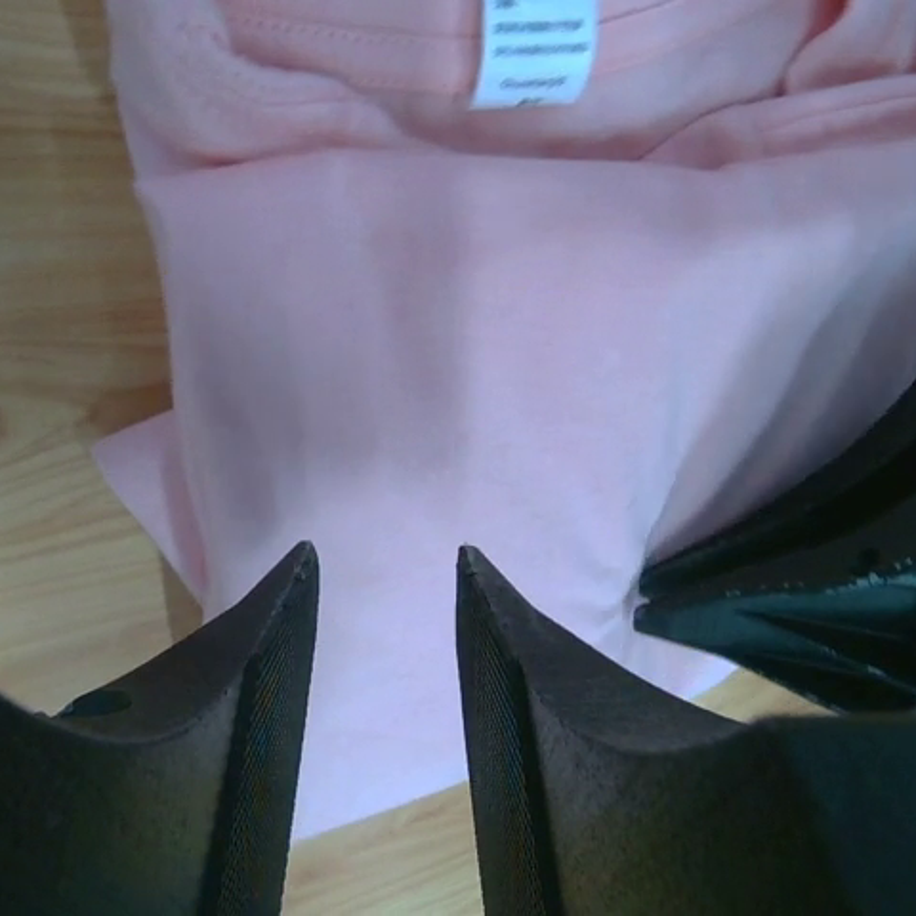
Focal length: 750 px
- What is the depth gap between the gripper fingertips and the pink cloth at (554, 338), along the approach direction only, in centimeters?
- 4.5cm
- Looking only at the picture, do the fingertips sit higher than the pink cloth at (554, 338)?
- No
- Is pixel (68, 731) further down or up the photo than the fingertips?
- Down
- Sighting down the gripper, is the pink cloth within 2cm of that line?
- No
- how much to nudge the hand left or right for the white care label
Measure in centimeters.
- Right: 3.0cm
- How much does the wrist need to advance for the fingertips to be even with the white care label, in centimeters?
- 7.7cm
